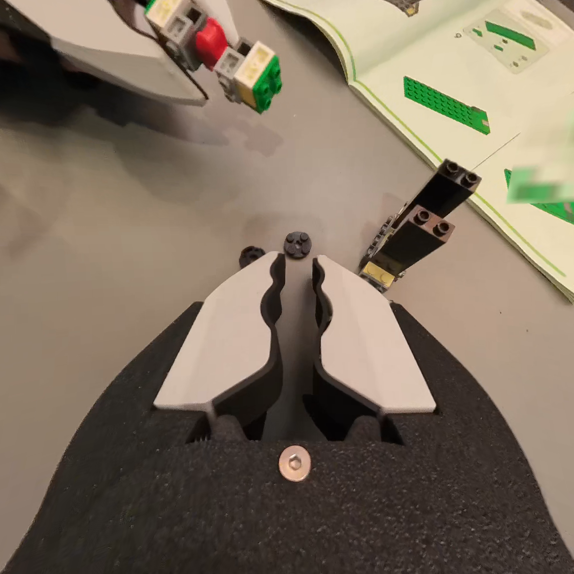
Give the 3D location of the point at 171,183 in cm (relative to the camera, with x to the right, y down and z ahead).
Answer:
(-7.1, -6.6, 16.9)

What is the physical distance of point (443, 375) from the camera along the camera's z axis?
6.9 centimetres

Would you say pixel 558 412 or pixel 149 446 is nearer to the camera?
pixel 149 446

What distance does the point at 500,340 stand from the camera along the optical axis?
0.14 meters

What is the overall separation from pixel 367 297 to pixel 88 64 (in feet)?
0.47

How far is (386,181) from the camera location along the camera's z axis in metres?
0.17

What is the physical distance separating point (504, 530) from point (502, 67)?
0.28 meters

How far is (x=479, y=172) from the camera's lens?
165 mm

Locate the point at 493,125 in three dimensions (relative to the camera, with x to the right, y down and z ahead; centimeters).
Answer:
(14.2, -11.1, 17.3)

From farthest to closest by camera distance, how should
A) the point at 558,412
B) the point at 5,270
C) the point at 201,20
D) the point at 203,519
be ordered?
the point at 5,270
the point at 558,412
the point at 201,20
the point at 203,519

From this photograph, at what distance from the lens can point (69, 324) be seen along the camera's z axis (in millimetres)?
150

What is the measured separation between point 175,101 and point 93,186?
0.285 feet

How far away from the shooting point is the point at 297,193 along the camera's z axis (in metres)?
0.17

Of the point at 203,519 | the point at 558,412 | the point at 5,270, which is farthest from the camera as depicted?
the point at 5,270

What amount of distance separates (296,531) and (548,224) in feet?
0.69

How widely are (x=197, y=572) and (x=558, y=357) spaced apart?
19.0 centimetres

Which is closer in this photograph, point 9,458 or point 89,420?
point 89,420

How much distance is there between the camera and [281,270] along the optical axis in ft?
0.39

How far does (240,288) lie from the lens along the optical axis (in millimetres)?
102

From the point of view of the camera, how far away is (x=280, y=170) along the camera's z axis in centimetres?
17.0

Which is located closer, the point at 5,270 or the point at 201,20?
the point at 201,20

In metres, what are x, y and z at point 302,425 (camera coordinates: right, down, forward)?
(0.008, 0.068, 0.137)

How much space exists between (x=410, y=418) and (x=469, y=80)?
0.24 metres
